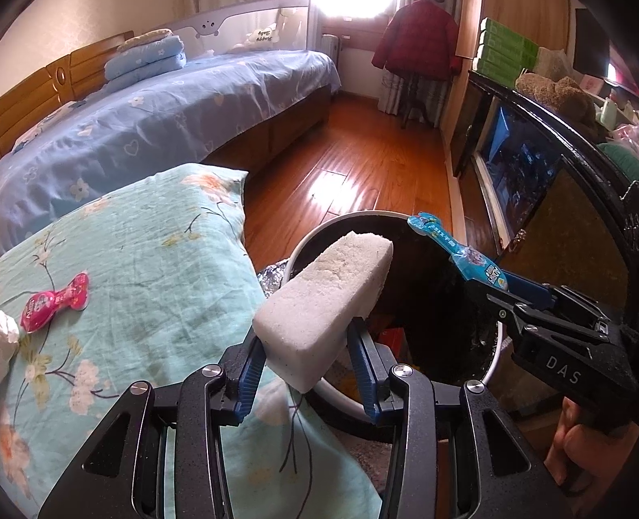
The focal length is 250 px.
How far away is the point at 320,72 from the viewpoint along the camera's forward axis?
3.579ft

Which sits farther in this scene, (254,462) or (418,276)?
(418,276)

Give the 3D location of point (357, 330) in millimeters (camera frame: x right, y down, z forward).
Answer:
(16, 29, 99)

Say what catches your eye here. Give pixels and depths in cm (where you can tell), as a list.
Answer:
- floral cloth (155, 258): 17.2 cm
- white foam block (324, 303): 9.7 cm
- crumpled white tissue (3, 339)
- pink pouch (53, 305)

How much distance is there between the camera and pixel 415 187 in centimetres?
114.7

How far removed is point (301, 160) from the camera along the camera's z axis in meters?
1.199

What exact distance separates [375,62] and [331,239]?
6.684ft

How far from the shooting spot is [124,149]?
366 millimetres

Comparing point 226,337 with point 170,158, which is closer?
point 226,337

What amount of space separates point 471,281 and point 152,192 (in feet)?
1.013

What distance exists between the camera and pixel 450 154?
3.911 ft

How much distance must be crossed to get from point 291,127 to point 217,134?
57.4cm

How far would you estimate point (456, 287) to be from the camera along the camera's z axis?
0.797ft

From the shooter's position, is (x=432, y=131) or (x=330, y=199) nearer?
(x=330, y=199)

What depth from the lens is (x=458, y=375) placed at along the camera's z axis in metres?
0.193

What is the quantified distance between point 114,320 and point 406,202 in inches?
43.54

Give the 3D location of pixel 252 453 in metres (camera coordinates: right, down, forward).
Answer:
(-0.032, 0.099, 0.096)

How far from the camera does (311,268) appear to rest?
11.1 centimetres
